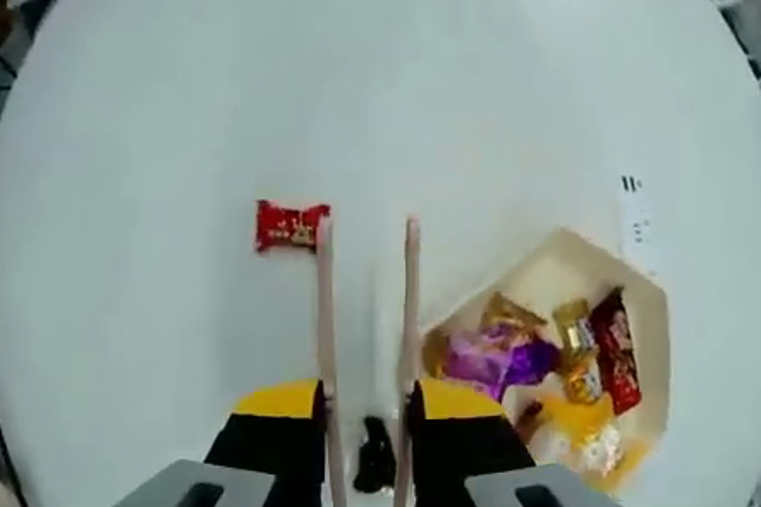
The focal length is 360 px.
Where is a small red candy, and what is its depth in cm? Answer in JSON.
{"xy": [282, 226], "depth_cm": 20.4}
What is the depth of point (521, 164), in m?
0.24
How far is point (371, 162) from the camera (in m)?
0.23
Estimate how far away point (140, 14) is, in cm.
25.3
